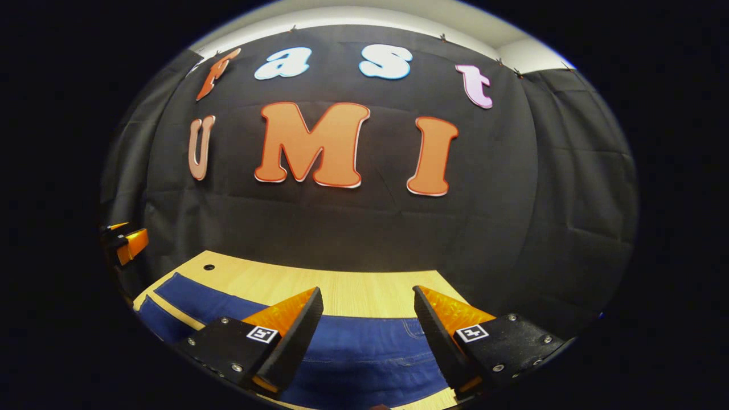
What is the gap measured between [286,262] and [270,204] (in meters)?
0.28

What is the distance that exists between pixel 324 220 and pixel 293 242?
0.539 ft

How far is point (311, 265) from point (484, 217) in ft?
2.46

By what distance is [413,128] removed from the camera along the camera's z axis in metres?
0.53

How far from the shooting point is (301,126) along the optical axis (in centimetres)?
48.2

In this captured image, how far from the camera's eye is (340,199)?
1.907 ft

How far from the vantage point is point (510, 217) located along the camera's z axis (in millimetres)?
638

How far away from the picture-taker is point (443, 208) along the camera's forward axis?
2.064ft

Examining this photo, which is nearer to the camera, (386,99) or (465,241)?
(386,99)

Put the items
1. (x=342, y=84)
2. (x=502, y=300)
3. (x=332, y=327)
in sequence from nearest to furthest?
(x=332, y=327) < (x=342, y=84) < (x=502, y=300)

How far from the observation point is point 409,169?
0.57 metres

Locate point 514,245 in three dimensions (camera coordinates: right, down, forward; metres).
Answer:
(0.665, 0.184, 0.600)

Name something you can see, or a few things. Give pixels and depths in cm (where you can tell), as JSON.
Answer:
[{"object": "black cloth wall", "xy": [364, 228], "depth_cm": 62.7}, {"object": "jeans", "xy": [364, 353]}, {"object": "table", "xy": [353, 290], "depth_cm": 56.6}]

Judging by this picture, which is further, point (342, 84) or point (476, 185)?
point (476, 185)

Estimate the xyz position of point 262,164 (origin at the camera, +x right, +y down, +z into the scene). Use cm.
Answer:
(-33.7, -16.6, 50.8)

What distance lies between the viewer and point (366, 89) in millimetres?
471

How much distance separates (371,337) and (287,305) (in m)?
0.37

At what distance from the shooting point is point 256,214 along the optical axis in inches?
22.70
